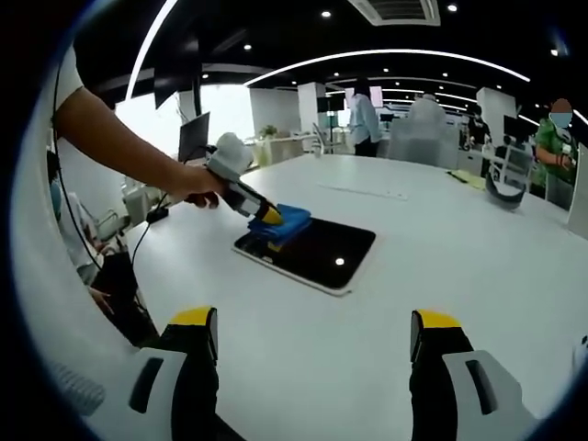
Input: depth of pixel x=349, y=261
[cm]
Output: 28.1 centimeters.
Input: Which one is deeper in the image, the cloth seen at x=286, y=220 or pixel x=439, y=246?
Output: The cloth seen at x=286, y=220.
Input: What is the distance between the camera and pixel x=239, y=277? [cm]
Output: 27.7 centimeters.
